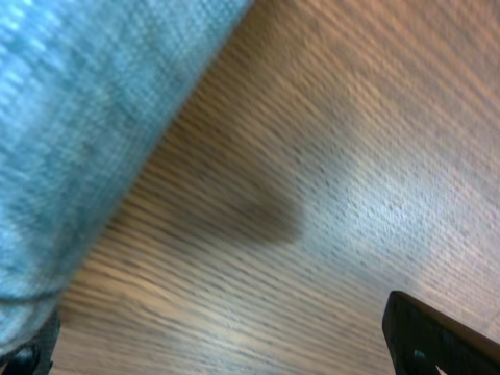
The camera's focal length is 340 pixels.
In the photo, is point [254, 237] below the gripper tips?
no
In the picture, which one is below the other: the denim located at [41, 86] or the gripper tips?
the gripper tips
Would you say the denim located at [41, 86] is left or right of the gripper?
left
